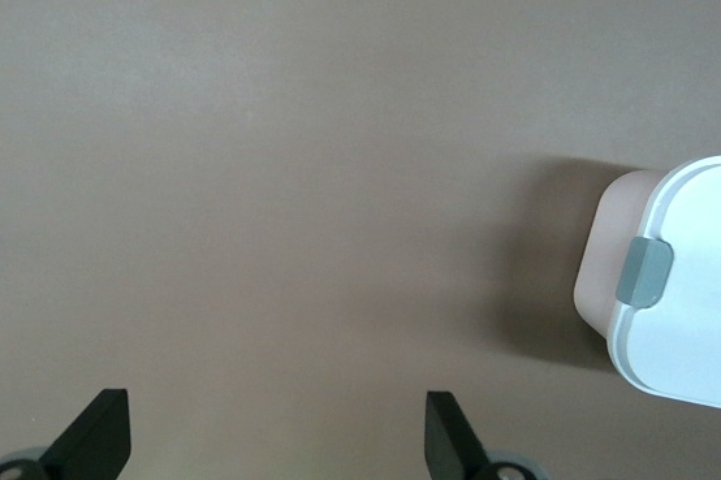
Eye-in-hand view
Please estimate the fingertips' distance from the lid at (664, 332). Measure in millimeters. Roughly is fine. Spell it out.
four hundred twenty-four millimetres
